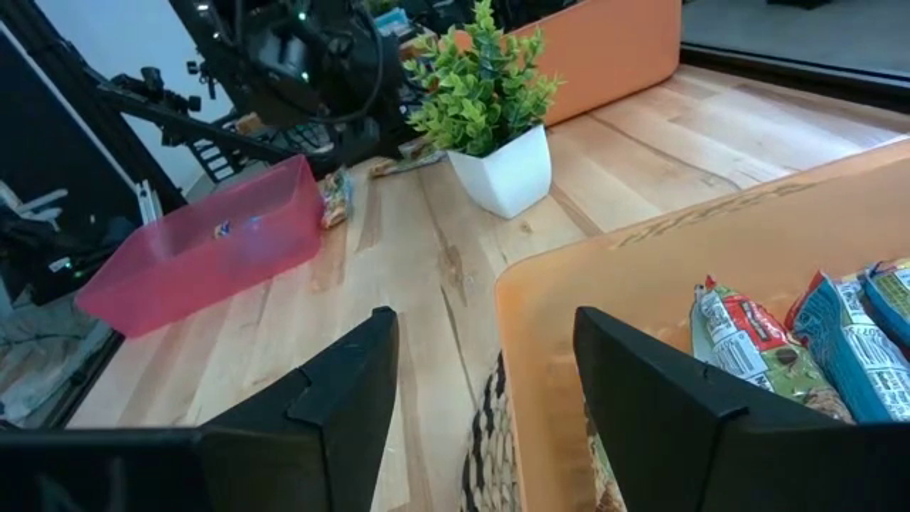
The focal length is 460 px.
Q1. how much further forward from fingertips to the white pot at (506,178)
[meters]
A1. In the gripper's forward direction, the gap from the tips to the white pot at (506,178) measures 0.287 m.

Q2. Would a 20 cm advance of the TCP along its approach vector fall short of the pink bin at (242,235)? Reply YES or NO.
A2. YES

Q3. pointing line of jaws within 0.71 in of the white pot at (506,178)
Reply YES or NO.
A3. NO

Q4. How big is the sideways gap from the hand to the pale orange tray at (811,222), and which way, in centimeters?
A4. The side offset from the fingertips to the pale orange tray at (811,222) works out to 15.8 cm right.

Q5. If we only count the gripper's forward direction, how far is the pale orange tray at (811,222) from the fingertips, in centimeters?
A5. Measured along the approach axis, the fingertips are short of the pale orange tray at (811,222) by 11.1 cm.

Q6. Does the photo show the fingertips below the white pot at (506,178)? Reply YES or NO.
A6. YES.

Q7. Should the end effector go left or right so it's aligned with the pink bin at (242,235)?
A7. To center on the pink bin at (242,235), the arm must translate left.

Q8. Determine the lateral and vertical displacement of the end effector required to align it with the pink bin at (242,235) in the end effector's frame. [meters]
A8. The in-plane displacement from the gripper axis to the pink bin at (242,235) amounts to 0.226 m left and 0.095 m down.

